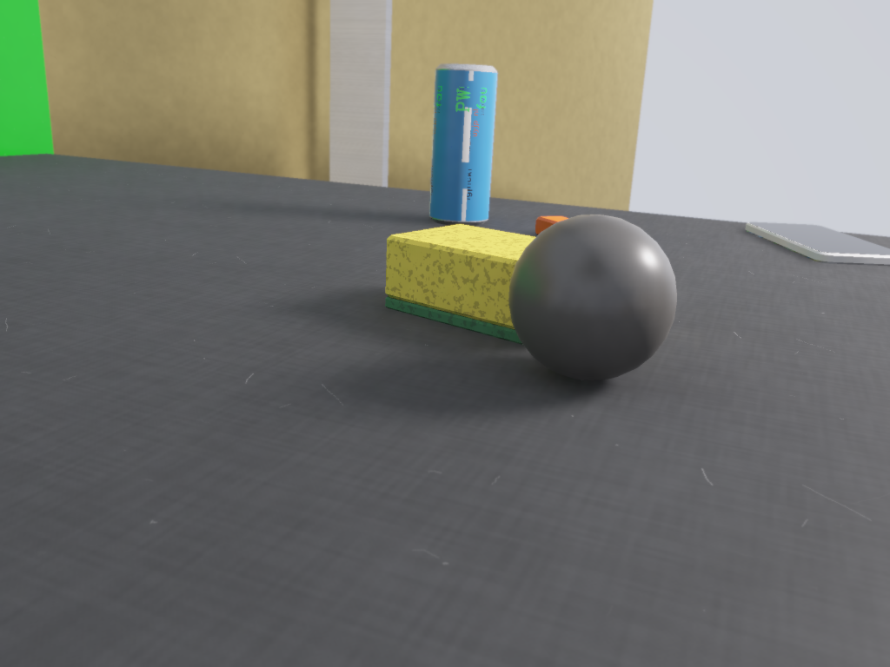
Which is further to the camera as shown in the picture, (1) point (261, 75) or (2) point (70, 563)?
(1) point (261, 75)

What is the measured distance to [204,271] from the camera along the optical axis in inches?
18.41

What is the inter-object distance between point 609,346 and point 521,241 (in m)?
0.128

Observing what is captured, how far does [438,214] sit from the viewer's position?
67.5 centimetres

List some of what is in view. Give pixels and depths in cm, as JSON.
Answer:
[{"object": "phone", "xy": [821, 243], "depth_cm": 62.4}, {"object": "can", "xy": [462, 143], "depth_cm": 65.0}]

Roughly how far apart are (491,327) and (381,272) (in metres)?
0.142

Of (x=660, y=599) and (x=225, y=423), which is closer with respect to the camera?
(x=660, y=599)

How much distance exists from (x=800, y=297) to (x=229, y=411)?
1.192 ft

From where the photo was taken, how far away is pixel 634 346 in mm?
287

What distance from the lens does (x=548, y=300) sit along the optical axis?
285 mm

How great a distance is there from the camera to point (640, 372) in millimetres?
329

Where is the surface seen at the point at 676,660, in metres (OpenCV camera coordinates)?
(0.048, 0.067, 0.159)

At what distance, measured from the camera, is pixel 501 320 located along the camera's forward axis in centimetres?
36.1

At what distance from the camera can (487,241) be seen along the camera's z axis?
0.394 m

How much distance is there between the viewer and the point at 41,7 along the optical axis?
2224 mm

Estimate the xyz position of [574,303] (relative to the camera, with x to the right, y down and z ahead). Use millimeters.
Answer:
(47, -11, 280)
